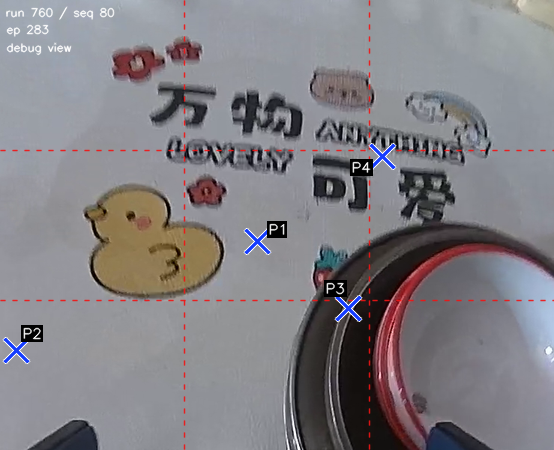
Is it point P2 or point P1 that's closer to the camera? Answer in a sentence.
Point P2 is closer to the camera.
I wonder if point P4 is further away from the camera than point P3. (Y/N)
Y
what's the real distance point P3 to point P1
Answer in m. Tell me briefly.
Somewhere around 0.09 m.
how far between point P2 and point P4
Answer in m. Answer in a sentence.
It comes to 0.21 m.
